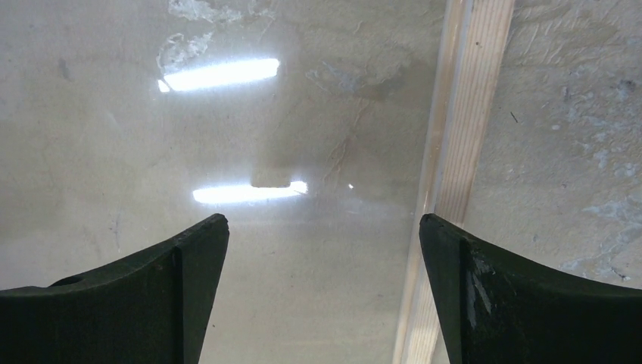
Compute the depth of pixel (440, 43) in camera coordinates.
Options: 3.5in | 1.4in | 5.6in | 2.2in
5.6in
I need the actual distance from pixel (440, 43) to pixel (449, 167), not the on-screen one.
Options: 2.3in | 4.9in | 1.1in | 10.6in
2.3in
What distance separates pixel (326, 142) from the camera?
Options: 3.5in | 6.5in
6.5in
please estimate depth for pixel (566, 277)
Options: 5.7in | 3.1in | 10.4in
3.1in
how far apart pixel (521, 92) and pixel (326, 142)
Options: 3.6in | 2.0in
3.6in
Which of pixel (100, 290) and pixel (521, 92) is the camera farther from?
Options: pixel (521, 92) | pixel (100, 290)
pixel (521, 92)
Can you tell if pixel (448, 45) is more than 10in away from the camera?
Options: Yes | No
No
Please report the distance between the lens and pixel (449, 167).
Options: 3.0in | 1.4in | 0.7in | 6.4in
6.4in
